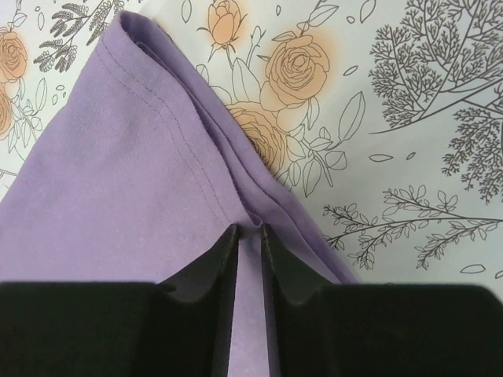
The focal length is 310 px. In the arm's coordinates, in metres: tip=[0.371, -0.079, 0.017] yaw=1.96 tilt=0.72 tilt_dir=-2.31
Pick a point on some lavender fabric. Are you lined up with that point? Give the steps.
Lavender fabric: at (142, 170)
Going straight down, the gripper lands at: (251, 229)
Error right in the image ≈ -0.064 m
Error up in the image ≈ 0.026 m
Image right, in the arm's axes = (cos(yaw), sin(yaw)) = (cos(1.96), sin(1.96)) = (-0.379, 0.925)
Image up, in the arm's axes = (-sin(yaw), cos(yaw)) = (-0.925, -0.379)
Move = error right × image right + error up × image up = -0.064 × (-0.379, 0.925) + 0.026 × (-0.925, -0.379) = (0.000, -0.069) m
Goal = tip + move = (0.371, -0.079) + (0.000, -0.069) = (0.371, -0.148) m
Distance to move = √(0.000² + (-0.069)²) = 0.069 m
Lined up (within 0.02 m)? 0.069 ≥ 0.02, so no
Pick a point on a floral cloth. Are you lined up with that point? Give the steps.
Floral cloth: at (365, 101)
Going straight down, the gripper lands at: (251, 229)
Error right in the image ≈ 0.048 m
Error up in the image ≈ 0.060 m
Image right, in the arm's axes = (cos(yaw), sin(yaw)) = (cos(1.96), sin(1.96)) = (-0.379, 0.925)
Image up, in the arm's axes = (-sin(yaw), cos(yaw)) = (-0.925, -0.379)
Move = error right × image right + error up × image up = 0.048 × (-0.379, 0.925) + 0.060 × (-0.925, -0.379) = (-0.074, 0.022) m
Goal = tip + move = (0.371, -0.079) + (-0.074, 0.022) = (0.297, -0.057) m
Distance to move = √((-0.074)² + 0.022²) = 0.077 m
Lined up (within 0.02 m)? 0.077 ≥ 0.02, so no
